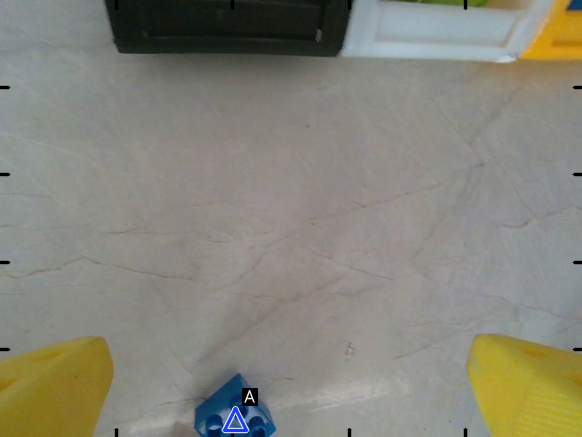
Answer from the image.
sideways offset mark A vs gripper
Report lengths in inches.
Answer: left 1.0 inches
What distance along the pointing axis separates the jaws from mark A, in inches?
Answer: 2.0 inches
